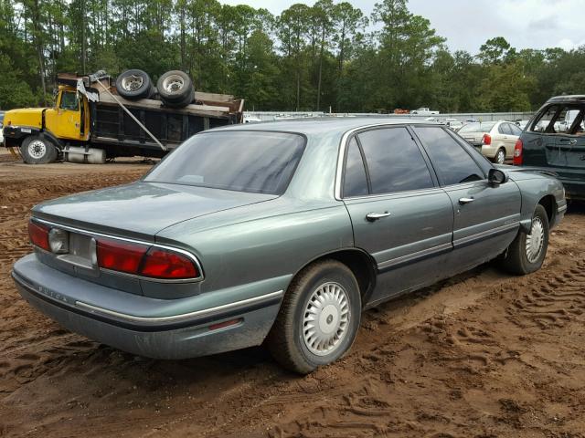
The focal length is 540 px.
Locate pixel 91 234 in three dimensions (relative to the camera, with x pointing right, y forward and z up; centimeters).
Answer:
(-107, 288, -8)

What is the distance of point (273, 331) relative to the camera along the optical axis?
10.1 feet

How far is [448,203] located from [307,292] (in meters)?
1.53

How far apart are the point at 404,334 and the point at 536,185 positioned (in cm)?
230

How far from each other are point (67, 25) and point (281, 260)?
211 feet

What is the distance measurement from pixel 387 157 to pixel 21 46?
62959 millimetres

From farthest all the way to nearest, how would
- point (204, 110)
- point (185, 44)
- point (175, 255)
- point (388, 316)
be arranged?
1. point (185, 44)
2. point (204, 110)
3. point (388, 316)
4. point (175, 255)

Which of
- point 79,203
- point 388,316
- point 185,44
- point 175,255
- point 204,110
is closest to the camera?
point 175,255

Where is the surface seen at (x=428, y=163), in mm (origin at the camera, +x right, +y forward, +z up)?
(1042, 4160, 424)

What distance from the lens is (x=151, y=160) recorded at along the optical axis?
2120 cm

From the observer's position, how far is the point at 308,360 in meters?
3.24

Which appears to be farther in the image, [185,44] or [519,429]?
[185,44]

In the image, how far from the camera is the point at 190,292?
2.66m

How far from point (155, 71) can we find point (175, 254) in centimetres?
7673

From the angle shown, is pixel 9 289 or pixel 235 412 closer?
pixel 235 412

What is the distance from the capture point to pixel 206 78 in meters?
77.2

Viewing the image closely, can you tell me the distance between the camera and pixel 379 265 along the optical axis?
355cm

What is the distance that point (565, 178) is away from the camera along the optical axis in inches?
325

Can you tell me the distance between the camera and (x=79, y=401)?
3.05m

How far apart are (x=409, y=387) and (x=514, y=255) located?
2.53 metres

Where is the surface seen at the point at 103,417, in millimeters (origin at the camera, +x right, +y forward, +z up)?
(-1003, 2881, -1057)

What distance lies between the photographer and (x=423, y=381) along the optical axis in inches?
127

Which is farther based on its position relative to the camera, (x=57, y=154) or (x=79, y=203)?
(x=57, y=154)
